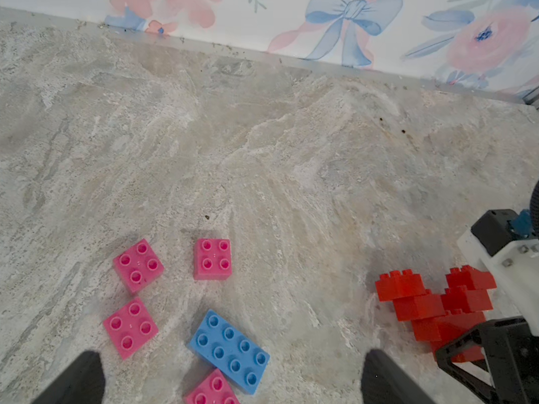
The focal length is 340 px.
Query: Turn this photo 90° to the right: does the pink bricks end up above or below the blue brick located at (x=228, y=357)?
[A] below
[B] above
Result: B
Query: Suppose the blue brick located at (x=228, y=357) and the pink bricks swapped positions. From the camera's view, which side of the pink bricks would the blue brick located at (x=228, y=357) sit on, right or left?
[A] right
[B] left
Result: B
